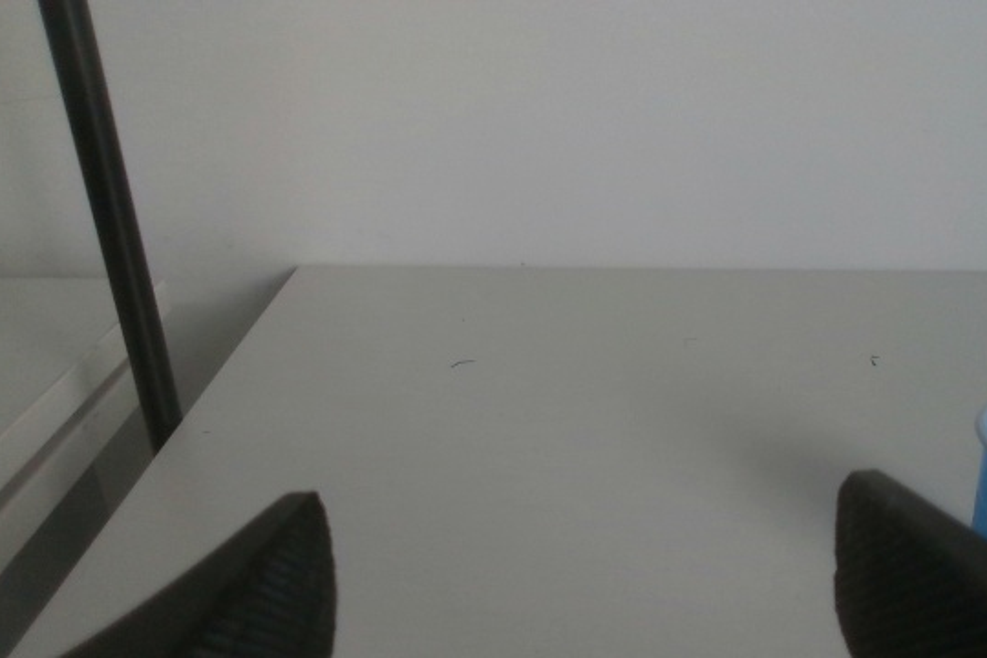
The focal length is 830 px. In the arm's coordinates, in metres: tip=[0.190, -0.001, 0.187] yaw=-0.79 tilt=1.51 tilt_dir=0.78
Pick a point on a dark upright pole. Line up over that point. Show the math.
Dark upright pole: pixel (114, 218)
Going straight down, the gripper lands: below the picture
Error right in the picture ≈ -0.219 m
Error up in the picture ≈ 0.295 m
Picture right, in the arm's axes = (cos(yaw), sin(yaw)) = (cos(-0.79), sin(-0.79)) = (0.704, -0.710)
Picture up, in the arm's axes = (-sin(yaw), cos(yaw)) = (0.710, 0.704)
Move = error right * picture right + error up * picture up = -0.219 * (0.704, -0.710) + 0.295 * (0.710, 0.704) = (0.055, 0.363) m
Target = tip + move = (0.190, -0.001) + (0.055, 0.363) = (0.245, 0.362) m
Distance to move = sqrt(0.055^2 + 0.363^2) = 0.367 m
Lined up before moving (within 0.02 m)? 0.367 >= 0.02, so no
